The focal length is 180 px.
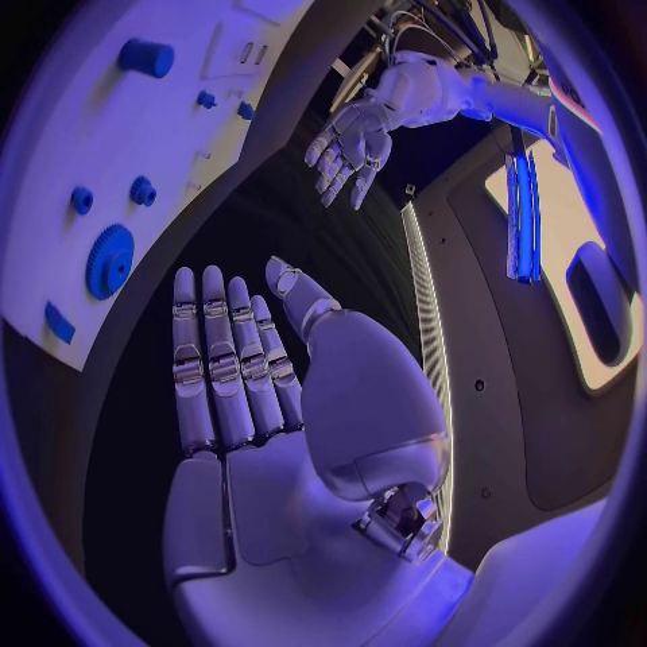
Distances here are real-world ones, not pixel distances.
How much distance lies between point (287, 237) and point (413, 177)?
2930 mm

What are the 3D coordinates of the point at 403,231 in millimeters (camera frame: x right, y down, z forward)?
(1254, -1088, 2375)

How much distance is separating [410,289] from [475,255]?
29.82 inches

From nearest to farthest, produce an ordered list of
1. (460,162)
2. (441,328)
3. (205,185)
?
(205,185) < (441,328) < (460,162)

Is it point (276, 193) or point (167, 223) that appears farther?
point (276, 193)

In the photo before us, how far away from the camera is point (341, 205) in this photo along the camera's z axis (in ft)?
4.186

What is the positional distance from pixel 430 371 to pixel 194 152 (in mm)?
1685

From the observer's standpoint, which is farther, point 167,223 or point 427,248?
point 427,248

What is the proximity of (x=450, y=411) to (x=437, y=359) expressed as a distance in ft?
1.262

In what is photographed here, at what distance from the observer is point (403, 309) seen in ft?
4.791

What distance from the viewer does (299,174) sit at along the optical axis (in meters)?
1.042

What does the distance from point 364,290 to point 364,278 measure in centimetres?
8.4

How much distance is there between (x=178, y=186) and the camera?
172 millimetres

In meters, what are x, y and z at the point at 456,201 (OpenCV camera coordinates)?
(1.806, -1.281, 1.772)

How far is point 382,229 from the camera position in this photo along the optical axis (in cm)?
172.2

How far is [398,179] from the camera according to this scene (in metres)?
2.566

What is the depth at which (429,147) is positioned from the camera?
6.454 ft

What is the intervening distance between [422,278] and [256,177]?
72.67 inches

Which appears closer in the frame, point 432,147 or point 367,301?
point 367,301

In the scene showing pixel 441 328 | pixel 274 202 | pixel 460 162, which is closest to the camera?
pixel 274 202

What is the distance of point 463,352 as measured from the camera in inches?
47.52

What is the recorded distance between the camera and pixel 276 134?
0.452 m

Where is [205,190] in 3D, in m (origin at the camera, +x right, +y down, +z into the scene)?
(-0.214, -0.202, 0.271)
